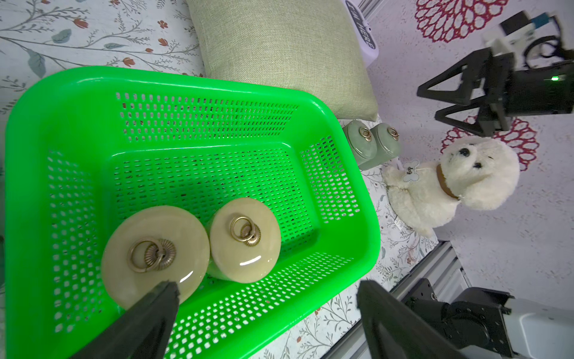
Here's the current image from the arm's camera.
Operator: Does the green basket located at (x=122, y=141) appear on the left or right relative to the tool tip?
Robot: left
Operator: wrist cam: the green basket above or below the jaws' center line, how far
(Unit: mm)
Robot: up: 14 millimetres
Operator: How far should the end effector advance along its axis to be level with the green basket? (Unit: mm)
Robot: roughly 174 millimetres
